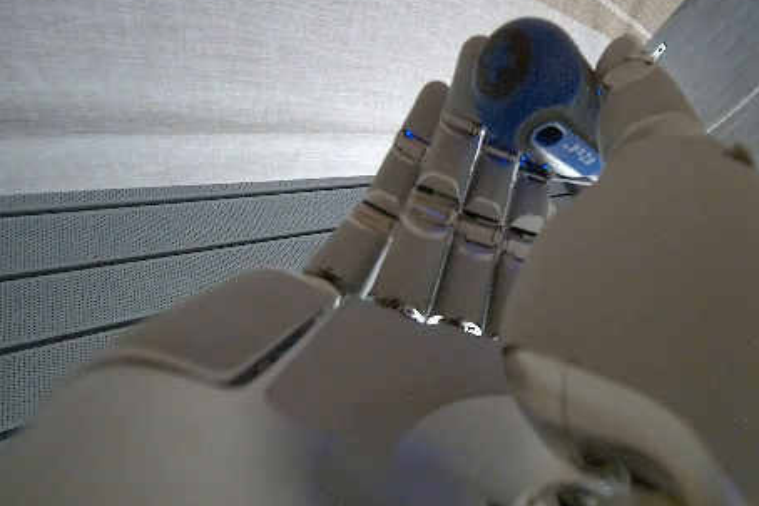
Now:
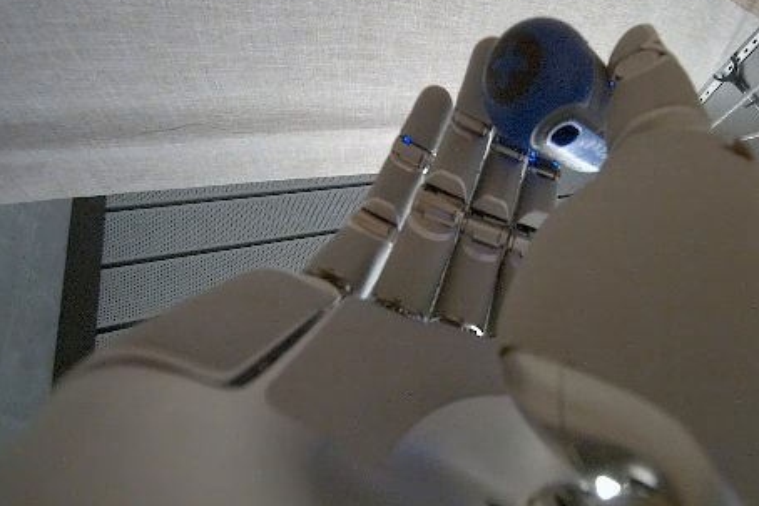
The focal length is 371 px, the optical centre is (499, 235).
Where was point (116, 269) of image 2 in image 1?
out of view
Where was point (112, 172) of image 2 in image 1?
out of view
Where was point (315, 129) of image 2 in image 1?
[186, 132]
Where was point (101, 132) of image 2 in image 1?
out of view
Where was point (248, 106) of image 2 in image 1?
[96, 102]
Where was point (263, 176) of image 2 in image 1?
[119, 182]
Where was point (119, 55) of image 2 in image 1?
out of view
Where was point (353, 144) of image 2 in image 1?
[235, 150]
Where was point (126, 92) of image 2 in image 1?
out of view
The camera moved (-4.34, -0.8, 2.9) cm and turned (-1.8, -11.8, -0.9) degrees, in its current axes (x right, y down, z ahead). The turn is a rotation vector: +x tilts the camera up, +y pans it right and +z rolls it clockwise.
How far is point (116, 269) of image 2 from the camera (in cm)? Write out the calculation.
Same point in image 1: out of view, so can't triangulate
Estimated depth ≈ 116.5 cm
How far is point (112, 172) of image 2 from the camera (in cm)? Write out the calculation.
Same point in image 1: out of view, so can't triangulate
Estimated depth ≈ 56.0 cm
